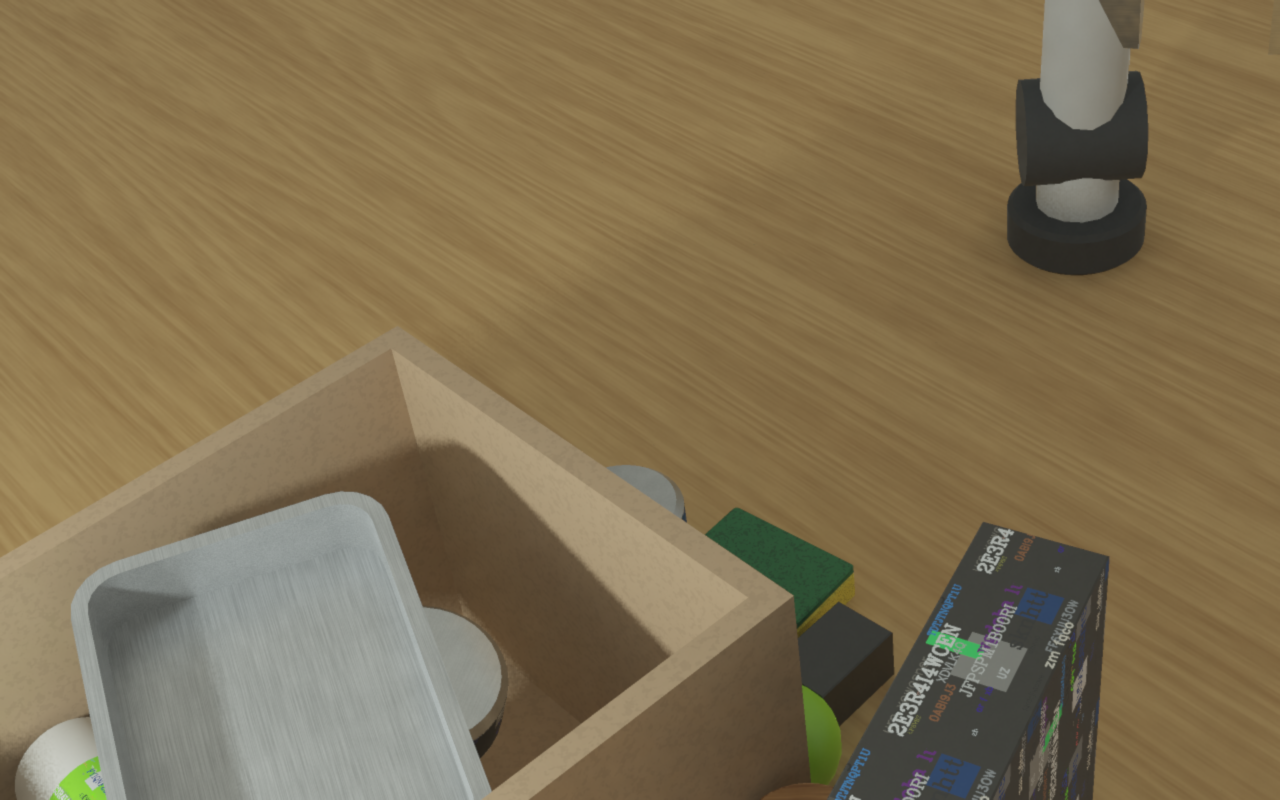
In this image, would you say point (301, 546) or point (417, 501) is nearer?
point (301, 546)

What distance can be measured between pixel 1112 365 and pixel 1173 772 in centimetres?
34.3

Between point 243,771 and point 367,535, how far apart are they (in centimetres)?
13.2

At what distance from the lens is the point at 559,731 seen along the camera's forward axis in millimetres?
986

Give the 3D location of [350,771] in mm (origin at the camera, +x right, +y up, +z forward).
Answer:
(-130, -167, 782)

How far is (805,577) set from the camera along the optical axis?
102.4 centimetres

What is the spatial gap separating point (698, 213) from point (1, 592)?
2.307 ft

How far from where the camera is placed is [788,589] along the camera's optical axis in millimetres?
1018

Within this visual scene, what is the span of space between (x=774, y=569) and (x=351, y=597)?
288 millimetres

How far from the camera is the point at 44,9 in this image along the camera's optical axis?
183.4 cm

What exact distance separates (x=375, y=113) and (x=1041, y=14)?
23.95 inches

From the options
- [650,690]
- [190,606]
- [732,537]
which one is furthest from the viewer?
[732,537]

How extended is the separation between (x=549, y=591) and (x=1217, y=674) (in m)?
0.38

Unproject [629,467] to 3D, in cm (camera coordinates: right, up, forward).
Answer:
(-0.6, -3.9, 99.1)

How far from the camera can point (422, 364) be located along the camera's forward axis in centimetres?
90.7

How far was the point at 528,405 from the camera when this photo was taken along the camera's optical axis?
1222mm

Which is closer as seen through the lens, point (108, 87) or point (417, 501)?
point (417, 501)

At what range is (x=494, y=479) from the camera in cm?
90.3

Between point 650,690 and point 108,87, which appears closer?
point 650,690

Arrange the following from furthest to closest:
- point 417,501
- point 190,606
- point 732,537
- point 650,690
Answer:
point 732,537
point 417,501
point 190,606
point 650,690

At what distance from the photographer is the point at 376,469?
95.2cm

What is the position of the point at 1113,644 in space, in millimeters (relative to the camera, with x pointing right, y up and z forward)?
(270, -140, 990)

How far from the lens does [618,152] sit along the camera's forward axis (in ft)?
4.82
